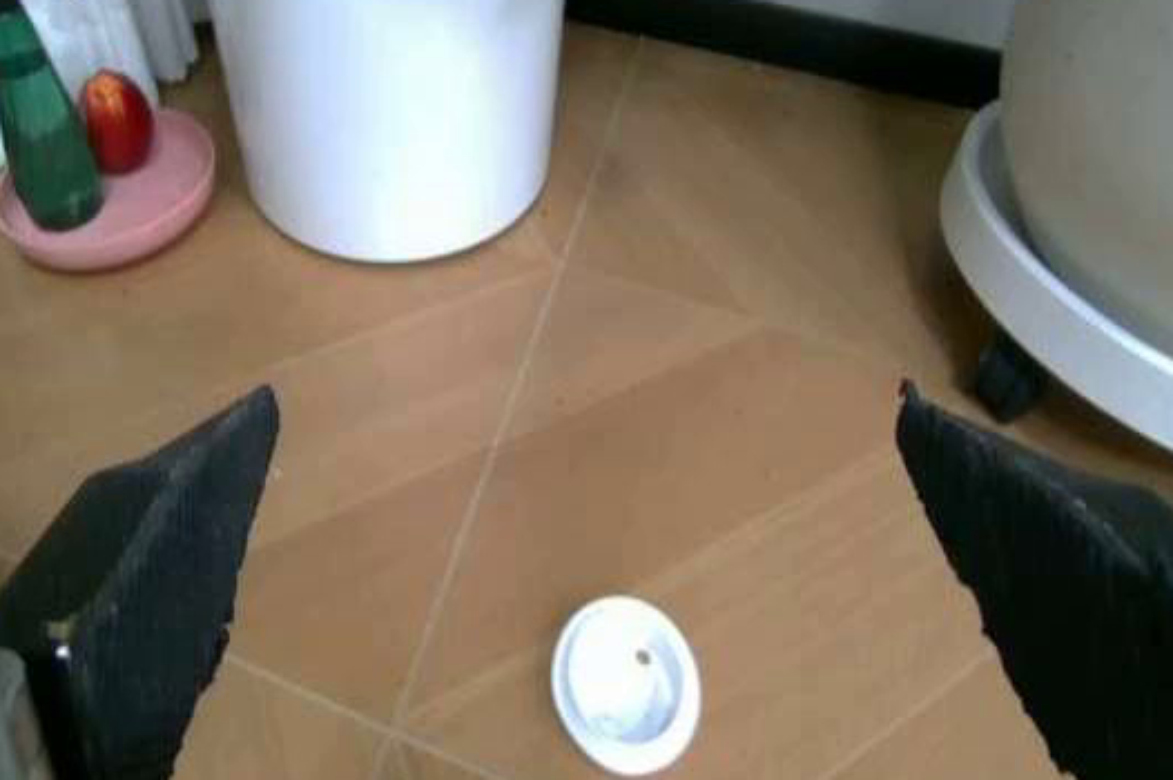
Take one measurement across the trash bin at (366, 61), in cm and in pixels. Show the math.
True span ≈ 31.6 cm
Edges: (224, 61), (556, 61)
Span in the image = 556 − 224 = 332 px
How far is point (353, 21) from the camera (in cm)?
58.0
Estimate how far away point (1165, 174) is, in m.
0.495
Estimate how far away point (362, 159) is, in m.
0.649
